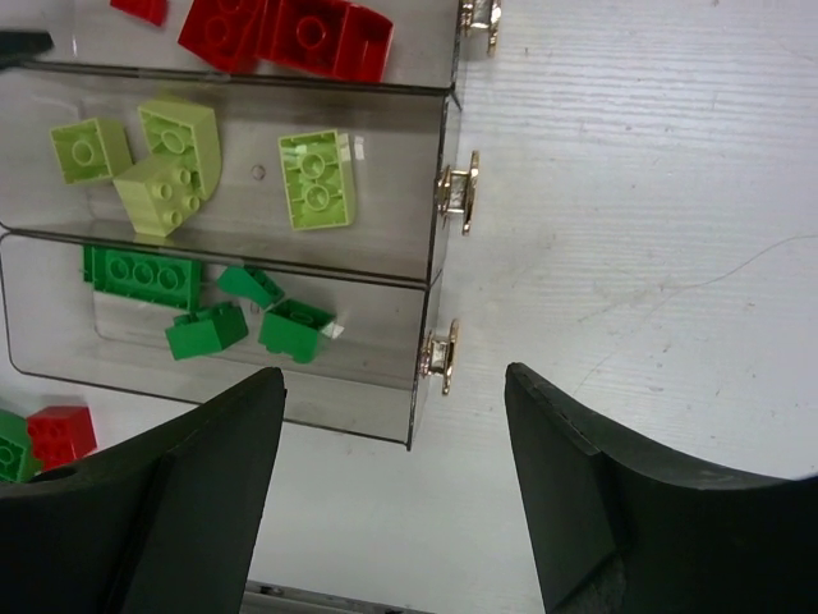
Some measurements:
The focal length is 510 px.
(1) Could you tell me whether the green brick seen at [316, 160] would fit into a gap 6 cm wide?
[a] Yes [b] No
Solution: [a]
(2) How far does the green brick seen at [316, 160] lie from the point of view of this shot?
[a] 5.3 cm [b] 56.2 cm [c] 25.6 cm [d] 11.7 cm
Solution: [c]
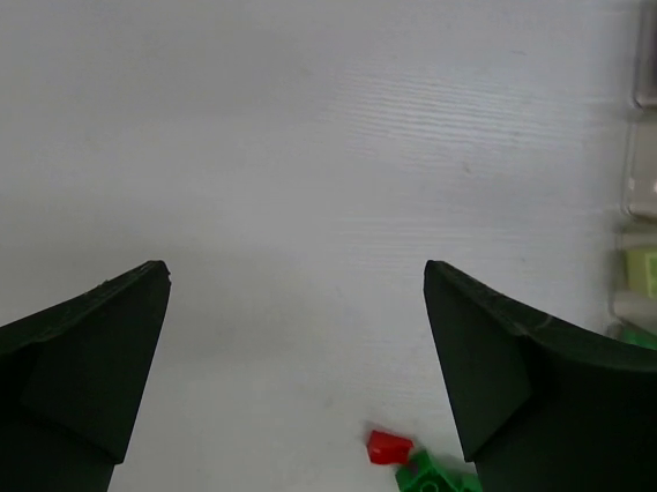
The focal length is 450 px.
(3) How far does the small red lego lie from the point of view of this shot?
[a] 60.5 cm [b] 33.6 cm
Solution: [b]
